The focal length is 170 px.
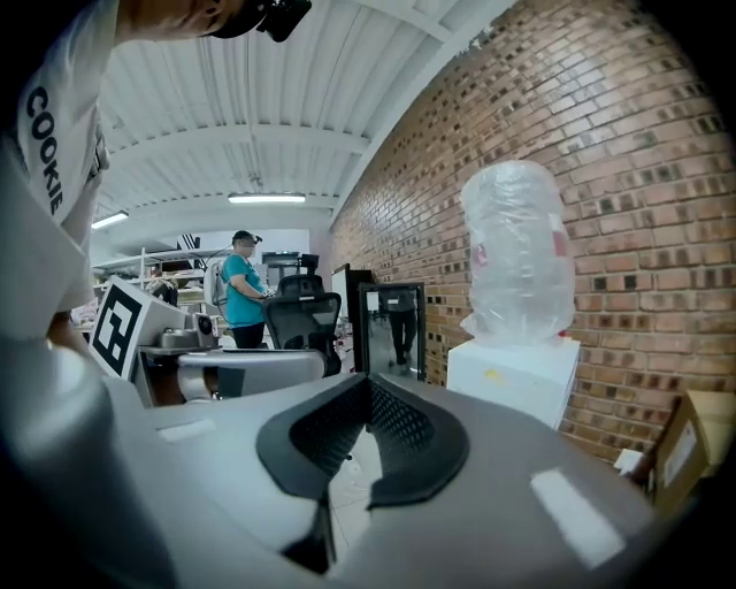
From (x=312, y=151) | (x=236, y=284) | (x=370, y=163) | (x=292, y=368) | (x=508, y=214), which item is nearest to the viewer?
(x=292, y=368)

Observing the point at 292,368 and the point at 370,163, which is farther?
the point at 370,163

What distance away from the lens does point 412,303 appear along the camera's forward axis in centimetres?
94.0

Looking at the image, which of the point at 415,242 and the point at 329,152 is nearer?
the point at 415,242

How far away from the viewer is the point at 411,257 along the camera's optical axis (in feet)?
3.894

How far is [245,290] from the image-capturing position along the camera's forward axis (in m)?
1.244

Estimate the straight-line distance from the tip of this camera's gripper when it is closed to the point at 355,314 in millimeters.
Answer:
1191

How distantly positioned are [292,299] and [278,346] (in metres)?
0.324

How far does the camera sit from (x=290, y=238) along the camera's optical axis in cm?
331.9

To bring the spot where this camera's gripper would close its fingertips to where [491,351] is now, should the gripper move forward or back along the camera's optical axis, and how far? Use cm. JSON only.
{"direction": "forward", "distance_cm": 24.4}

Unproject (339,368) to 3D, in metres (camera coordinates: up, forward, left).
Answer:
(-0.578, 1.221, 0.216)

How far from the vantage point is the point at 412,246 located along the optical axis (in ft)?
3.822

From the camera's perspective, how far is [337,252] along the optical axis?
118.81 inches

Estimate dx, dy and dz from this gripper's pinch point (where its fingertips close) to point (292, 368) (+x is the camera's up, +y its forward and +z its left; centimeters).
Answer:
(0.0, 0.1, 4.5)

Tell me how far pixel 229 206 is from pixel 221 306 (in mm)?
2401

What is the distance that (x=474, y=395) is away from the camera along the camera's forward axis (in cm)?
34.5

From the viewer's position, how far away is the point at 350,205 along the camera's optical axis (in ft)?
7.482

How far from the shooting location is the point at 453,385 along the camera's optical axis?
1.341 feet

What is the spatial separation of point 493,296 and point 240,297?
1635 mm

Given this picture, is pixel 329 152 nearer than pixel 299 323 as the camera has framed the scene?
No

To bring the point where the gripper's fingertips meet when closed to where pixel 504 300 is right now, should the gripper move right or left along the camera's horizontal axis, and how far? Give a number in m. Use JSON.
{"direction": "right", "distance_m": 0.311}

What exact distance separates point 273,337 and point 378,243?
1.186 m

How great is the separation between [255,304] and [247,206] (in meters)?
2.549

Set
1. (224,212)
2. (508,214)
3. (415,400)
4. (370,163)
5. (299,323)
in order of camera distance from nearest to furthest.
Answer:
(415,400) < (508,214) < (299,323) < (370,163) < (224,212)

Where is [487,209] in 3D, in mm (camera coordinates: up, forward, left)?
(187, 336, -272)

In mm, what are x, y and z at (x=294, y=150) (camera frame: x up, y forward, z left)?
(1797, 1768, 944)

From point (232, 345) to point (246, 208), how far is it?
246.2cm
